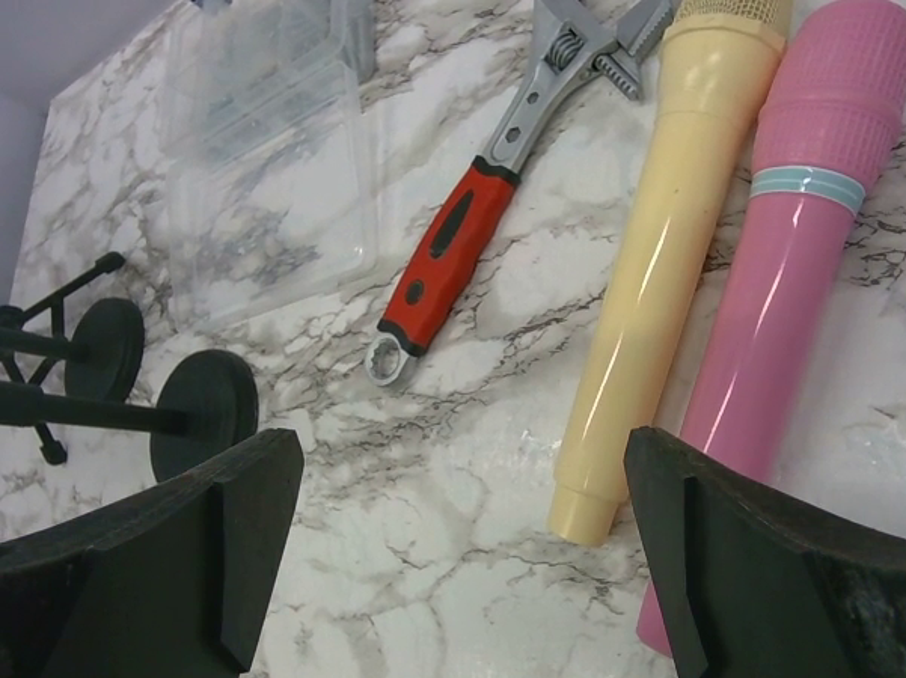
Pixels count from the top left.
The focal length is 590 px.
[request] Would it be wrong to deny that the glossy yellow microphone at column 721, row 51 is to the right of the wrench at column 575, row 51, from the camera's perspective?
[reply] yes
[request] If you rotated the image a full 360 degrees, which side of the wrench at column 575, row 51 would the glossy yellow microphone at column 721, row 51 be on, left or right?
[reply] right
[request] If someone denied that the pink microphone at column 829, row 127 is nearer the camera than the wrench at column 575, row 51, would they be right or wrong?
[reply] wrong
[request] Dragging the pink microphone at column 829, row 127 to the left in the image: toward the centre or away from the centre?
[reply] toward the centre
